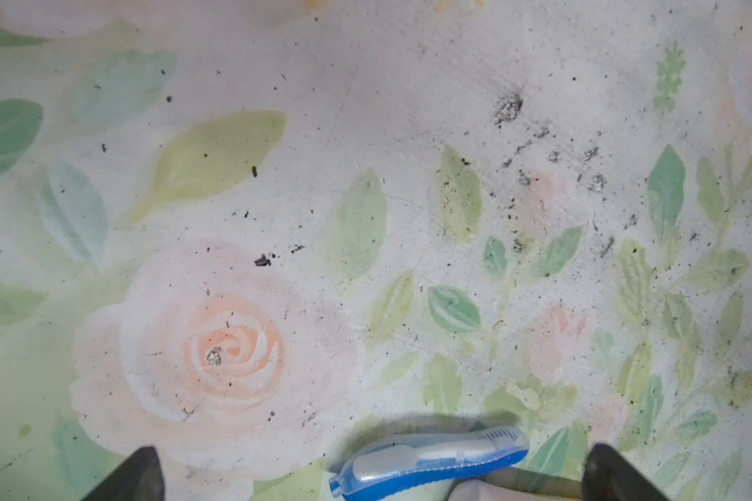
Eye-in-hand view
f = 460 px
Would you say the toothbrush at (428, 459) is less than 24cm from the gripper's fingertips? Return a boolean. true
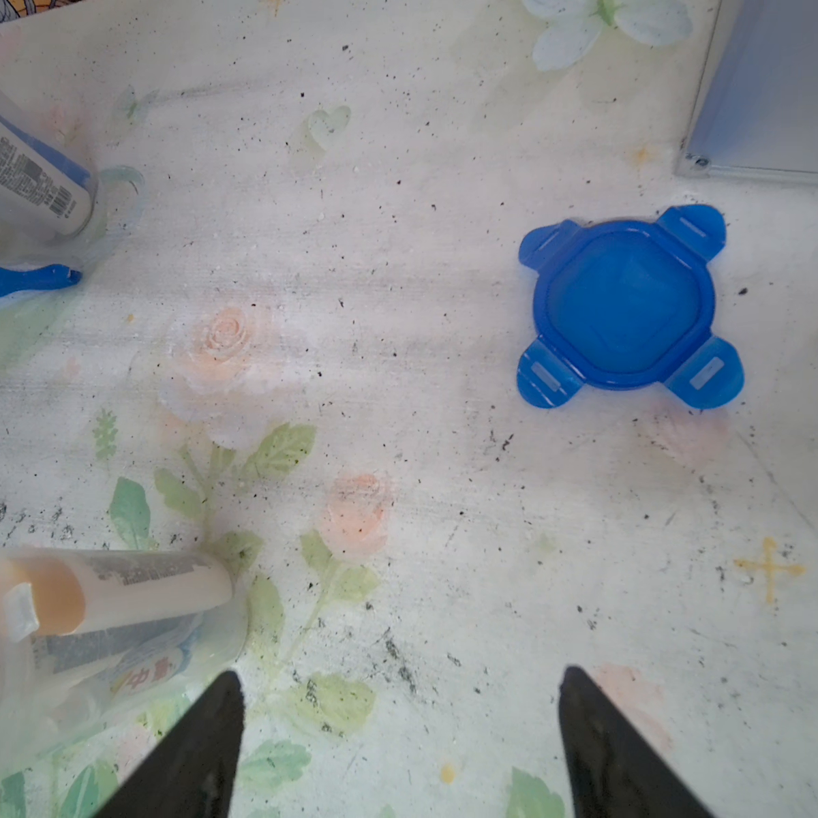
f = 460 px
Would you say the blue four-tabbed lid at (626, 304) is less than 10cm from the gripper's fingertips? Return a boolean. false
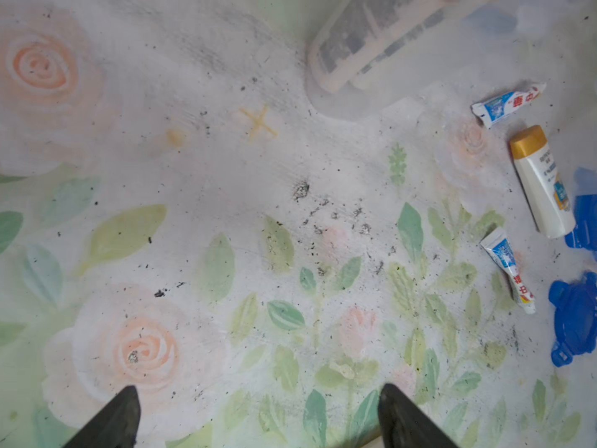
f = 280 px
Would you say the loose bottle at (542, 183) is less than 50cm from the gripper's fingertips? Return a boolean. true
